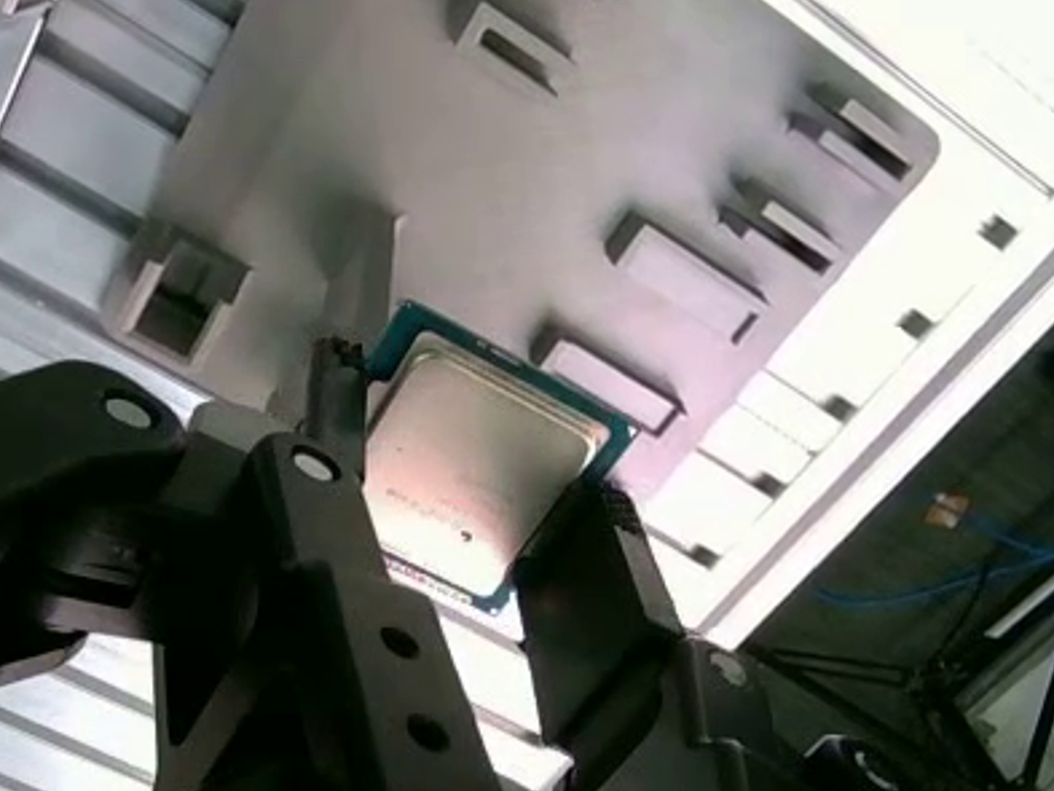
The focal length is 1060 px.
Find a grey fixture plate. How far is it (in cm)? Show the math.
Pixel: (347, 111)
Opposite edges: (226, 55), (793, 329)
Size in pixels = √((793 - 226)² + (329 - 55)²) = 630 px
Physical size ≈ 21.6 cm
Distance = focal length × physical size / size in pixels = 1060 × 21.6 / 630 = 36.3 cm
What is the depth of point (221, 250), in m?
0.370
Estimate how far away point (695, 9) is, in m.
0.327
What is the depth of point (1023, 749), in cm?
140.0
